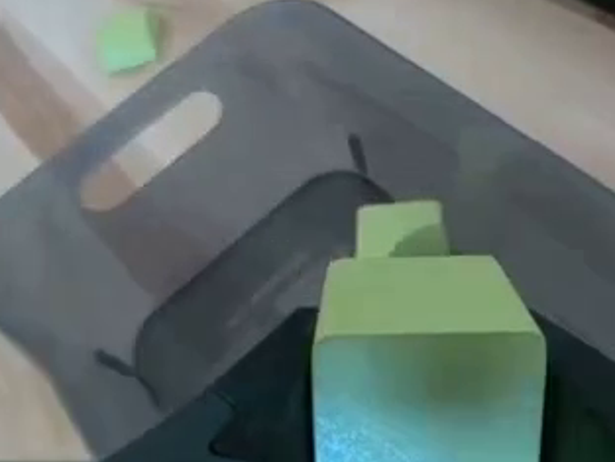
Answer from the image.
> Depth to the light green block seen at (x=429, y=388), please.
3.2 inches
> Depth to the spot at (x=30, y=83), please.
14.1 inches
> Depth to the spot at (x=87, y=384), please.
9.8 inches
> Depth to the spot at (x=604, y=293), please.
8.1 inches
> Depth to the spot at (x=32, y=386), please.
10.2 inches
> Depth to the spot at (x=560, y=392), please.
3.0 inches
